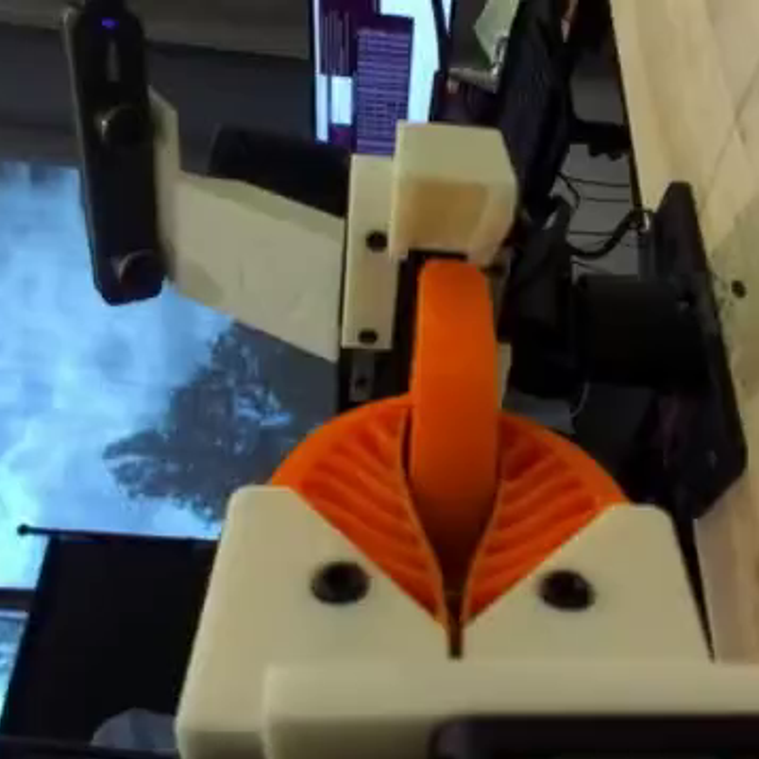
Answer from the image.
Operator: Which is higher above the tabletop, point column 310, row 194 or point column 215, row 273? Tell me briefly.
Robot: The one that's higher is point column 215, row 273.
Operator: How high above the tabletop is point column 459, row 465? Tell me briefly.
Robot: Measured up from the tabletop, point column 459, row 465 is at 16.6 centimeters.
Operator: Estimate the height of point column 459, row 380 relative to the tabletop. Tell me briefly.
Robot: Point column 459, row 380 is 16.7 centimeters above the tabletop.
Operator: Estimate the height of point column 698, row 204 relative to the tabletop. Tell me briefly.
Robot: Point column 698, row 204 is 0.0 centimeters above the tabletop.
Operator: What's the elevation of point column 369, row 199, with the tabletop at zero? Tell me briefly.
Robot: Relative to the tabletop, the height of point column 369, row 199 is 18.6 centimeters.
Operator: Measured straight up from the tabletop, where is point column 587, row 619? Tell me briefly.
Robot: Relative to the tabletop, the height of point column 587, row 619 is 15.4 centimeters.
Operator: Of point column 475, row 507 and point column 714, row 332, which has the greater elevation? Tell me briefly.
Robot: Of point column 475, row 507 and point column 714, row 332, point column 475, row 507 is higher.
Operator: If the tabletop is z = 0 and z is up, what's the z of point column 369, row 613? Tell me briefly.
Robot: Measured up from the tabletop, point column 369, row 613 is at 17.8 centimeters.
